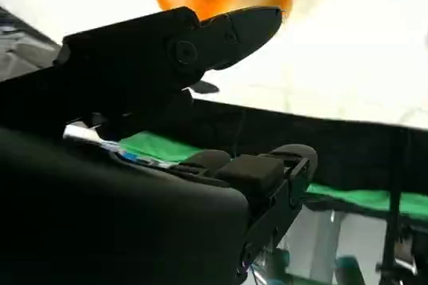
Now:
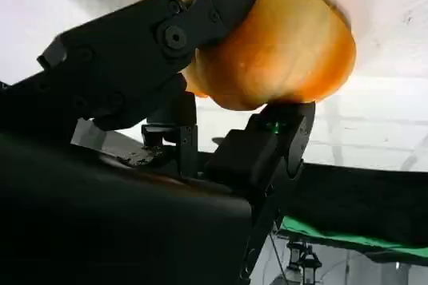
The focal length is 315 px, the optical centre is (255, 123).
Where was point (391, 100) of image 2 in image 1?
[323, 52]
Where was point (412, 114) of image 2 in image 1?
[338, 65]
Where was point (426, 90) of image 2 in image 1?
[345, 46]
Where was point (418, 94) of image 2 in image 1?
[340, 48]
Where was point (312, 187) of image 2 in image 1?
[263, 138]
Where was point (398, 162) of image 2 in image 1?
[331, 110]
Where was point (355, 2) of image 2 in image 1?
out of view
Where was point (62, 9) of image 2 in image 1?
out of view
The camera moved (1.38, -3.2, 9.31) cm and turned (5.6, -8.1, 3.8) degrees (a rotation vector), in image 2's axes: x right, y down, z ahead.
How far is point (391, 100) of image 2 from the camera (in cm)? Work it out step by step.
Same point in image 1: (323, 52)
Lens distortion: small
Corrected for the turn = (323, 52) rotated by (-5.6, 8.1, -3.8) degrees = (366, 76)
Parallax in x = 366 - 391 = -25 px
Pixels from centre = 366 - 255 = 111 px
Depth = (focal length · move right - pixels from centre · move ahead) / parallax = (315 · 1.38 - 111 · 9.31) / (-25) = (434.7 - 1033.41) / (-25) = -598.71 / (-25) = 23.9 cm
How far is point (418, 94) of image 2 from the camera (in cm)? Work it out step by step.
Same point in image 1: (340, 48)
Lens distortion: small
Corrected for the turn = (340, 48) rotated by (-5.6, 8.1, -3.8) degrees = (383, 70)
Parallax in x = 383 - 418 = -35 px
Pixels from centre = 383 - 255 = 128 px
Depth = (focal length · move right - pixels from centre · move ahead) / parallax = (315 · 1.38 - 128 · 9.31) / (-35) = (434.7 - 1191.68) / (-35) = -756.98 / (-35) = 21.6 cm
